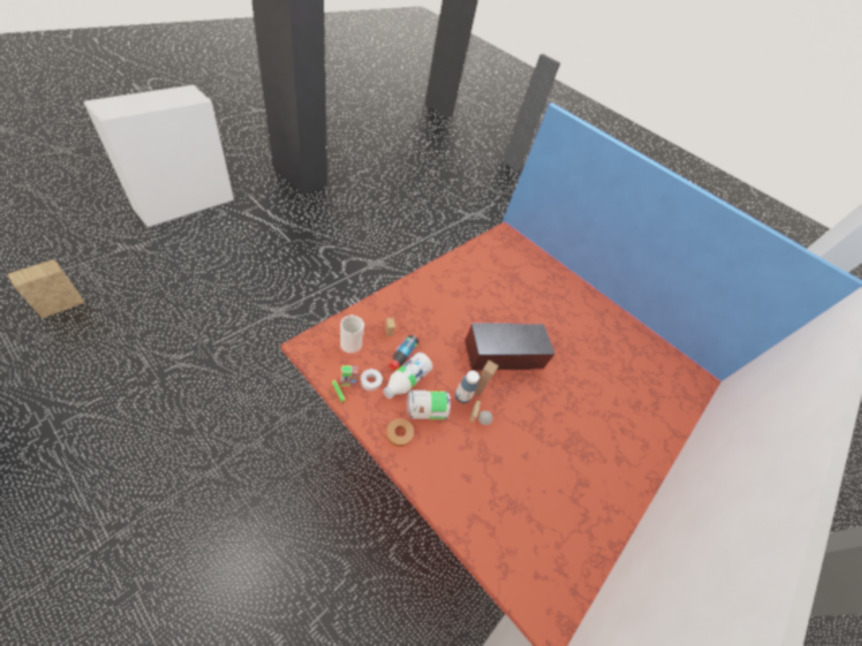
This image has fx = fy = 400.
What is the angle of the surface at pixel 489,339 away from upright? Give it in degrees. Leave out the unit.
90
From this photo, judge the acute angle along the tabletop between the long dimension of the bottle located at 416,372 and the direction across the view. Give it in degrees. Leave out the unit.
49
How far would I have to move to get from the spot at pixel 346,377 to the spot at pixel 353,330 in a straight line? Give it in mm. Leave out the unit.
174
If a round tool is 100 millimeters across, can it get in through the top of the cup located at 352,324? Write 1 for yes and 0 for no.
0
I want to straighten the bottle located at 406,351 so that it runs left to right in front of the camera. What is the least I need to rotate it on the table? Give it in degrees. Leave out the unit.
62
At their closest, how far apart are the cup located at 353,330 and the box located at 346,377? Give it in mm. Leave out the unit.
90
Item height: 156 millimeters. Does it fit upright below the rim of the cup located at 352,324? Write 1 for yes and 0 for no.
0
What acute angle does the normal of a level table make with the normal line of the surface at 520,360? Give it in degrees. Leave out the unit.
88
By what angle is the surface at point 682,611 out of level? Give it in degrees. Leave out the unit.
90
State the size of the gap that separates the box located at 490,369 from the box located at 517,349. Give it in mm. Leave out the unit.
46
